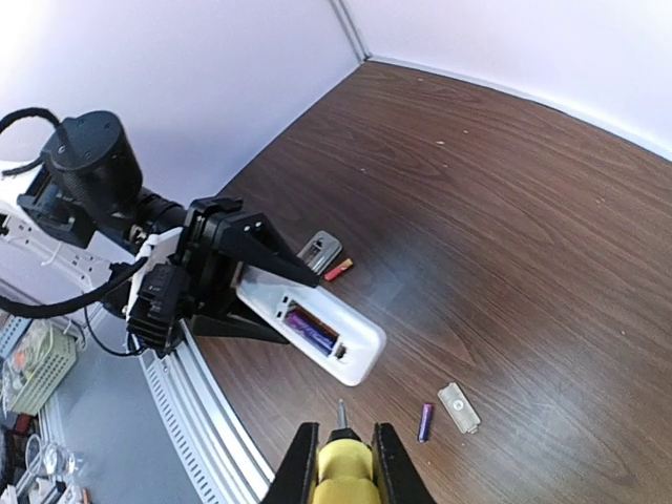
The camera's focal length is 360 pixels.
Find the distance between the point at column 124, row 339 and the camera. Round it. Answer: 63 cm
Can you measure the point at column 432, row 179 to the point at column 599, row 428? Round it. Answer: 42 cm
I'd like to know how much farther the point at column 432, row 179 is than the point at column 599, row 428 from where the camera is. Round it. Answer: 26 cm
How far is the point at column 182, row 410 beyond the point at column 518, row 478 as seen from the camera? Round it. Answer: 20 cm
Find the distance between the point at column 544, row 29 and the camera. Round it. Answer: 43 cm
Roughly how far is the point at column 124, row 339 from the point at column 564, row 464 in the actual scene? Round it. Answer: 77 cm
